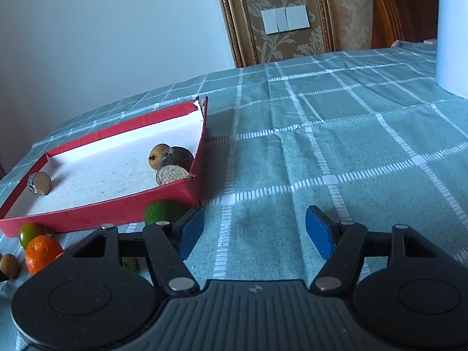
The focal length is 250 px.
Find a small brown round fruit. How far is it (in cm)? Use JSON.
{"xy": [153, 156], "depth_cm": 25.7}
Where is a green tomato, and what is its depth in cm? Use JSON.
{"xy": [160, 209], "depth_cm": 17.6}
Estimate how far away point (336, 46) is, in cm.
95.8
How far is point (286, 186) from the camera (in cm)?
20.9
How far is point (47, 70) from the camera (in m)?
0.684
